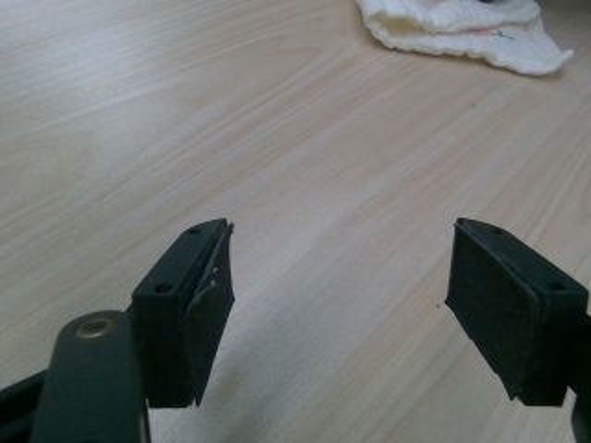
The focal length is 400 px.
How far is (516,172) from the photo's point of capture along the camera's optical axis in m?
0.203

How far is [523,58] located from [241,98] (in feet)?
0.625

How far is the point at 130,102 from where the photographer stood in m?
0.198

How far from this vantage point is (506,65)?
25.2 centimetres

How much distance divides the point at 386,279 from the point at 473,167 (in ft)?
0.276

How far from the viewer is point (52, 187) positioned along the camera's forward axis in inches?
6.55

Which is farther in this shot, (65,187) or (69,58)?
(69,58)

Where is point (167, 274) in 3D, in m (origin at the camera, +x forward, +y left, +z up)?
(0.075, 0.024, -0.010)

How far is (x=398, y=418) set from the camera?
0.439ft

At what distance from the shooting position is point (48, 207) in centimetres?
16.1

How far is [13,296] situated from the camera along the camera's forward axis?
0.463 ft

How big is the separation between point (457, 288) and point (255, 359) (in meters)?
0.075

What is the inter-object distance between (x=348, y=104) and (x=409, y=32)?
0.286 feet

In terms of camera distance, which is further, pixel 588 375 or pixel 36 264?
pixel 36 264

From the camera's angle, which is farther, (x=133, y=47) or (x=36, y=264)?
(x=133, y=47)

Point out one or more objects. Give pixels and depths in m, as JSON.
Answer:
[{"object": "cloth", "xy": [466, 28], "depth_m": 0.272}]

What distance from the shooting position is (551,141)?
0.219 meters

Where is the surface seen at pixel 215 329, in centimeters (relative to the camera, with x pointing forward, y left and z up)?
(8.8, 1.7, -2.4)
